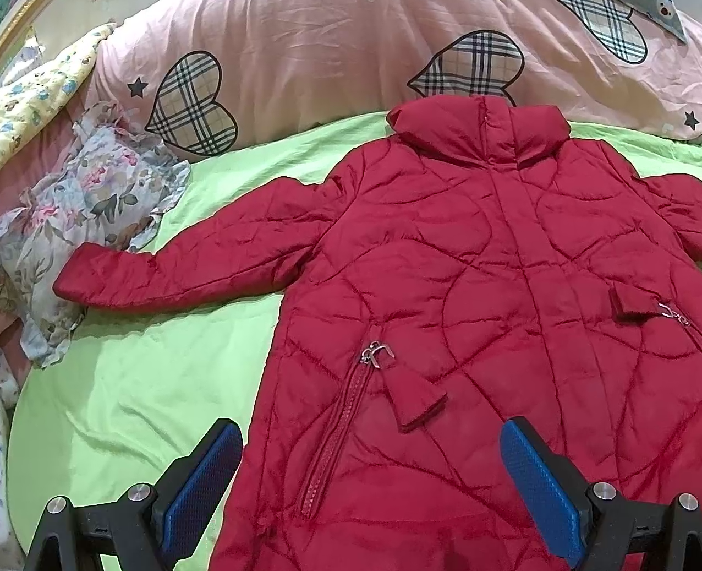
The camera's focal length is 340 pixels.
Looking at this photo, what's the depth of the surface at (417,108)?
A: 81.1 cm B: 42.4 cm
B

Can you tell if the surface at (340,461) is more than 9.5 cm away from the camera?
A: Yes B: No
A

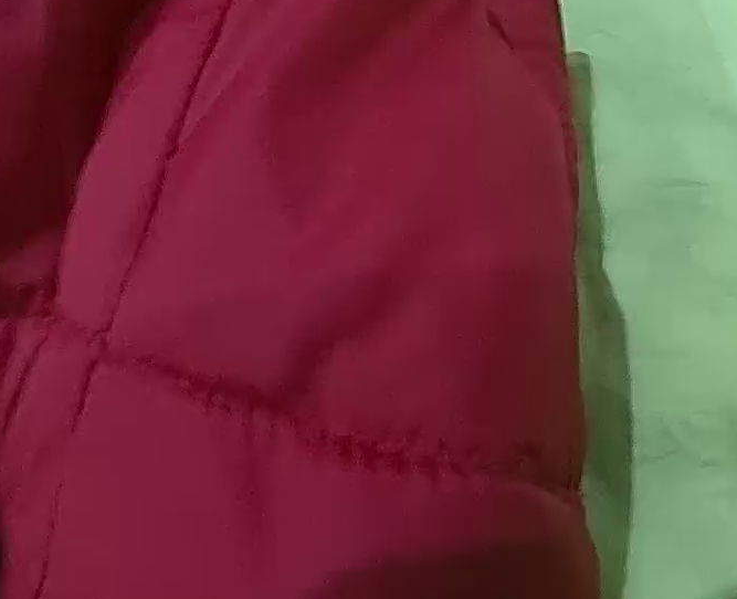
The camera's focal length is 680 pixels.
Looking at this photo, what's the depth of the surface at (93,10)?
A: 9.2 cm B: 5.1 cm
A

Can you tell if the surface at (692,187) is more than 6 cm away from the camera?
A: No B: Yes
B

